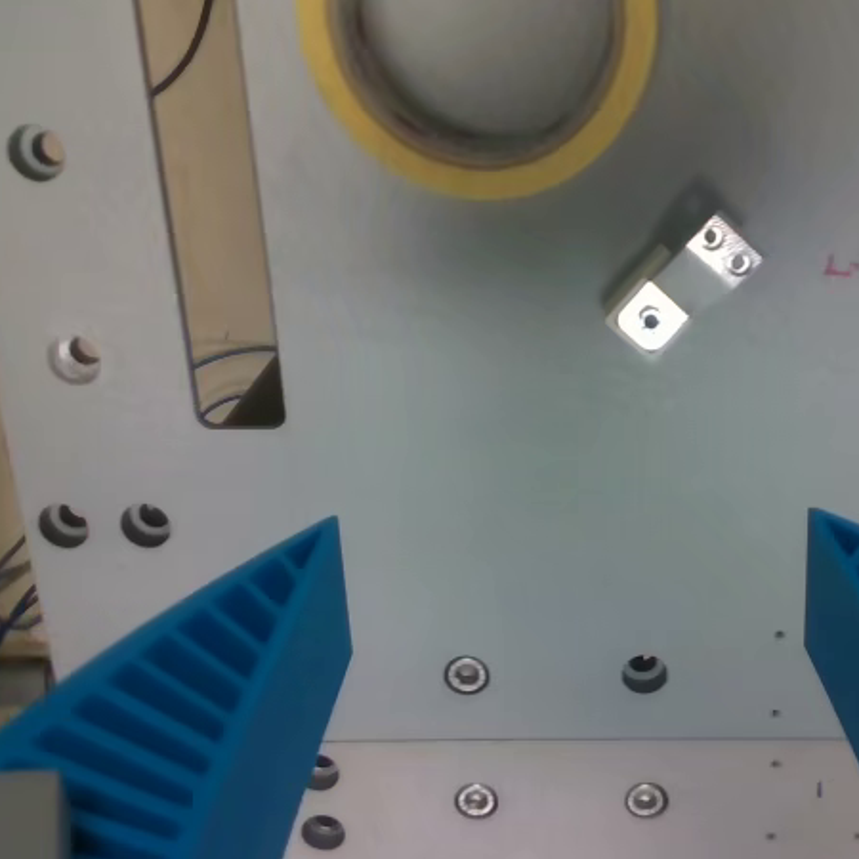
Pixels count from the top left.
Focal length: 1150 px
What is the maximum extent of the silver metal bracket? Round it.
About 2 in, I think.
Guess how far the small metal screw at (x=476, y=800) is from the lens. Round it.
Close to 19 in.
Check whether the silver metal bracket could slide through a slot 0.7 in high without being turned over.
No
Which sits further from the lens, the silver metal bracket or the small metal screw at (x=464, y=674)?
That's the small metal screw.
